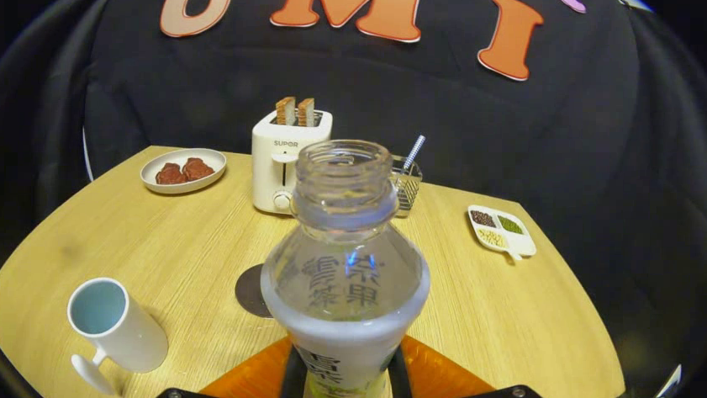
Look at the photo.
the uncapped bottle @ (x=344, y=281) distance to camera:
77 millimeters
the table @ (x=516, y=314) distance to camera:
326 millimeters
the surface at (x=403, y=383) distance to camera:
86 millimeters
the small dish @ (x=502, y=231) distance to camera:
509 millimeters
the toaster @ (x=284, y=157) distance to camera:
394 millimeters
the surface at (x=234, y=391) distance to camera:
73 millimeters
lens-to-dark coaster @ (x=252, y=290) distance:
309 millimeters
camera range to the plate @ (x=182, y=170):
536 millimeters
